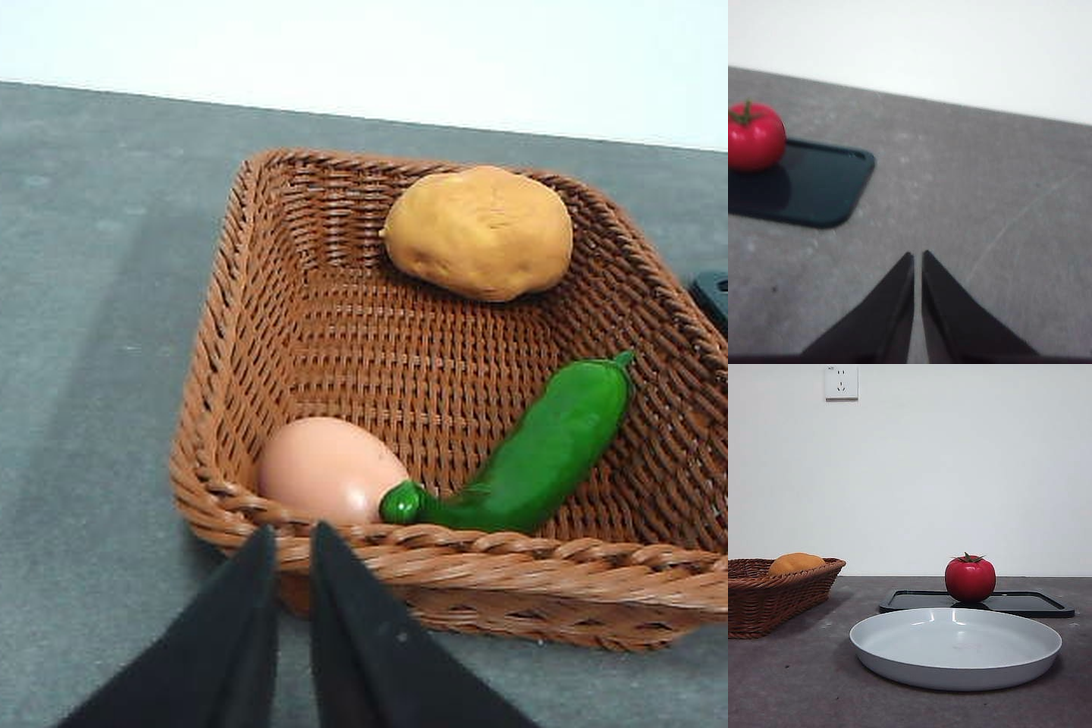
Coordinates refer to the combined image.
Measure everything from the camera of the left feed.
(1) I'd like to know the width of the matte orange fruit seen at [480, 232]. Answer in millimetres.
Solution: Somewhere near 91 mm.
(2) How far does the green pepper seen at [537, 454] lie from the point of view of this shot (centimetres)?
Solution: The depth is 27.7 cm.
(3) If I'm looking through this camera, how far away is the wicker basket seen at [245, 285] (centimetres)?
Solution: The wicker basket seen at [245, 285] sits about 31.0 cm away.
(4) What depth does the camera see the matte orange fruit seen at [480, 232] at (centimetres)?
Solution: Approximately 37.8 cm.
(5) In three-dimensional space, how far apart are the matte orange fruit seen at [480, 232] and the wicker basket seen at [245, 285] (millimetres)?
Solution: It comes to 132 mm.
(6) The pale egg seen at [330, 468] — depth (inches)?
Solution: Its depth is about 9.6 in.
